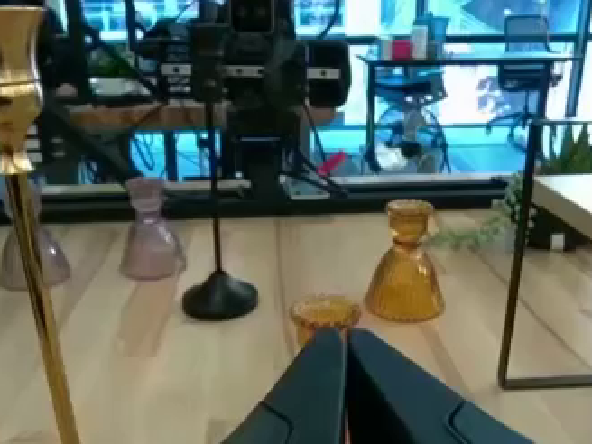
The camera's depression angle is 19 degrees.
